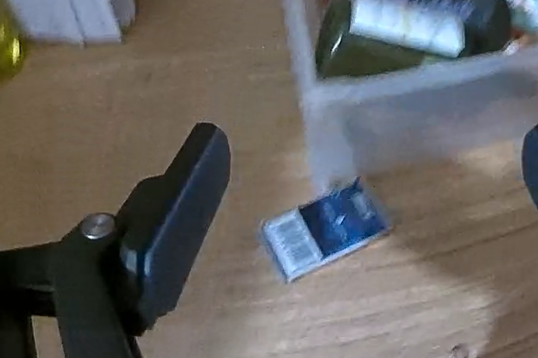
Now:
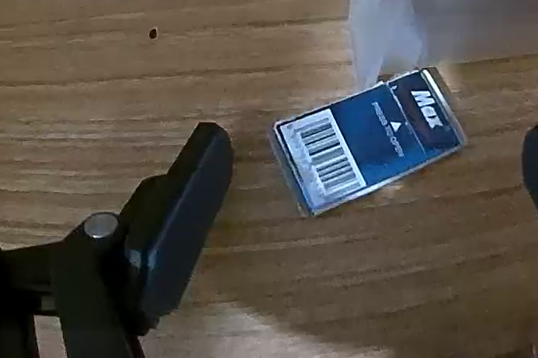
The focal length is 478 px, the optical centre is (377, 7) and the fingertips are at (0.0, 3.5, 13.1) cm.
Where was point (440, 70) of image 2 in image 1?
[372, 180]
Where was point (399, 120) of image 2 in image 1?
[343, 216]
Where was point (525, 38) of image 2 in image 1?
[435, 150]
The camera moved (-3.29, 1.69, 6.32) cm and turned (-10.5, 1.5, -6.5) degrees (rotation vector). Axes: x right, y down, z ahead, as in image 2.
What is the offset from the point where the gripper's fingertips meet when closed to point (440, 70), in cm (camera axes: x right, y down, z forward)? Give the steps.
In image 1: (372, 180)
Lens distortion: small
Corrected for the turn = (372, 180) rotated by (10.5, -1.5, 6.5) degrees = (346, 84)
Parallax in x = 346 - 440 = -94 px
Pixels from centre = 346 - 377 = -31 px
Depth = (focal length * move right - pixels from centre * move ahead) / parallax = (478 * (-3.29) - (-31) * 6.32) / (-94) = (-1572.62 - (-195.92)) / (-94) = -1376.7 / (-94) = 14.6 cm
Right of the camera = (x - centre x) * depth / focal length = (440 - 377) * 14.6 / 478 = 1.9 cm
Down from the camera = (y - centre y) * depth / focal length = (70 - 7) * 14.6 / 478 = 1.9 cm
Offset = (right, down, depth) - fingertips = (1.9, 1.9, 14.6) - (0.0, 3.5, 13.1) = (1.9, -1.6, 1.5) cm
Between the fingers? no
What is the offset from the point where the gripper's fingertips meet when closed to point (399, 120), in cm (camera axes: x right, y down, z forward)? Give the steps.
In image 1: (343, 216)
Lens distortion: large, but it has little effect on this depth
Corrected for the turn = (343, 216) rotated by (10.5, -1.5, 6.5) degrees = (315, 113)
Parallax in x = 315 - 399 = -84 px
Pixels from centre = 315 - 377 = -62 px
Depth = (focal length * move right - pixels from centre * move ahead) / parallax = (478 * (-3.29) - (-62) * 6.32) / (-84) = (-1572.62 - (-391.84)) / (-84) = -1180.78 / (-84) = 14.1 cm
Right of the camera = (x - centre x) * depth / focal length = (399 - 377) * 14.1 / 478 = 0.6 cm
Down from the camera = (y - centre y) * depth / focal length = (120 - 7) * 14.1 / 478 = 3.3 cm
Offset = (right, down, depth) - fingertips = (0.6, 3.3, 14.1) - (0.0, 3.5, 13.1) = (0.6, -0.2, 1.0) cm
Between the fingers? maybe
